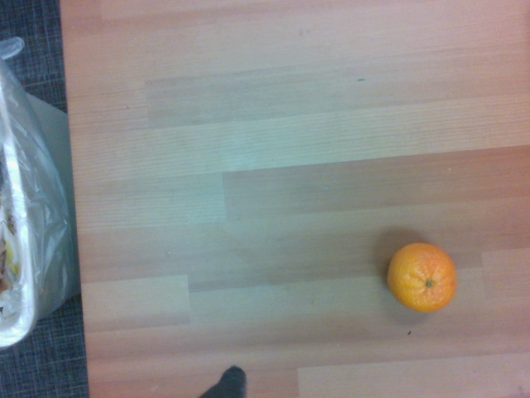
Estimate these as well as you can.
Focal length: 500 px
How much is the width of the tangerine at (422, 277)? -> Measured across, the tangerine at (422, 277) comes to 4.8 cm.
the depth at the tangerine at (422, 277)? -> The tangerine at (422, 277) lies at roughly 35.9 cm from the camera.
